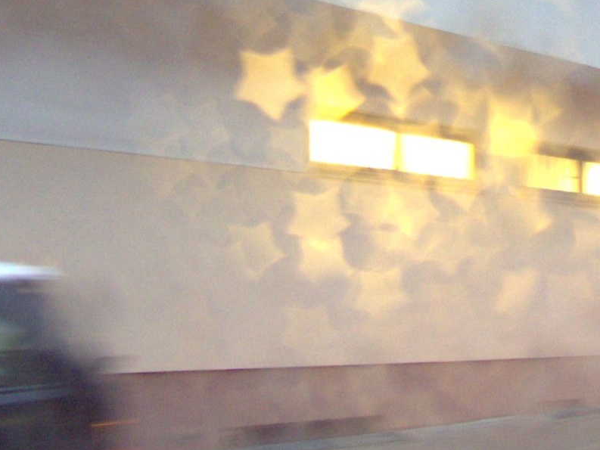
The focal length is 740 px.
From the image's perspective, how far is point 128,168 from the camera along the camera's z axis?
6.89 metres

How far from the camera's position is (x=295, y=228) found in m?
7.44

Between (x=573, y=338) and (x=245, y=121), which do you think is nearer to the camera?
(x=245, y=121)

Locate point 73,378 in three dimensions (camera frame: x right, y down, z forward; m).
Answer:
(-1.01, 0.67, 3.56)

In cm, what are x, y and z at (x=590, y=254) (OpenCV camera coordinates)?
(365, 34, 897)

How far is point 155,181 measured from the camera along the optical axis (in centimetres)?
696

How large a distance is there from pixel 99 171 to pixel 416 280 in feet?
10.8

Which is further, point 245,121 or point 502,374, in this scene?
point 502,374

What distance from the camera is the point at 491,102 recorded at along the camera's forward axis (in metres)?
8.50

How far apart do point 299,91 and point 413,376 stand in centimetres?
306

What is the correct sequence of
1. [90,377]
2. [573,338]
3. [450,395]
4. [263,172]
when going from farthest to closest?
[573,338] → [450,395] → [263,172] → [90,377]

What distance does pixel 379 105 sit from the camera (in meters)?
7.96

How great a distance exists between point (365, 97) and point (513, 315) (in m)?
2.95

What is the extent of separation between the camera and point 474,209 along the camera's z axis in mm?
8306

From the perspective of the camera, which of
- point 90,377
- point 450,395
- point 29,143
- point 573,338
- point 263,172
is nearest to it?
point 90,377

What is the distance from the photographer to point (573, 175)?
9006mm

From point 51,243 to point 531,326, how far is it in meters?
5.22

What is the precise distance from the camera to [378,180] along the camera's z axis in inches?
308

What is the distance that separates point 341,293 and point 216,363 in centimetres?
141

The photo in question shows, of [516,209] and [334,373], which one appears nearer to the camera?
[334,373]

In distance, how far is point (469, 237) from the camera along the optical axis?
8.25m

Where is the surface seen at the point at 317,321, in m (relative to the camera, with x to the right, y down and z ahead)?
(0.18, 0.93, 7.45)

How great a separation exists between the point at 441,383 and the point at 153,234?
3395 mm
